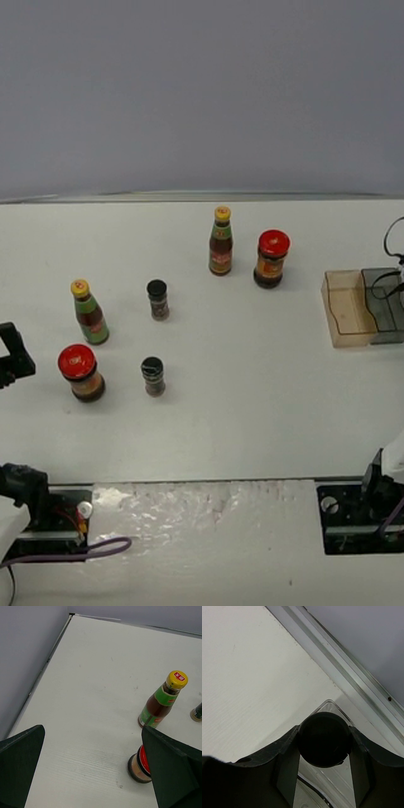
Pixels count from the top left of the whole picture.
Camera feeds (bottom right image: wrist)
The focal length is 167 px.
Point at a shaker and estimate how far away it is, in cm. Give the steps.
Pixel: (323, 739)
Opposite edges: (323, 767), (325, 712)
Apparent span = sqrt((325 - 323)^2 + (767 - 712)^2) = 55 px
Actual span ≈ 4.2 cm
Depth = focal length * actual span / apparent span = 167 * 4.2 / 55 = 12.8 cm
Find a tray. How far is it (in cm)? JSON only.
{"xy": [333, 705], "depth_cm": 24.5}
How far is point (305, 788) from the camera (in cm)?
22.8
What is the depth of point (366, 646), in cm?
24.2
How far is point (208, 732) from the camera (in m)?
0.24
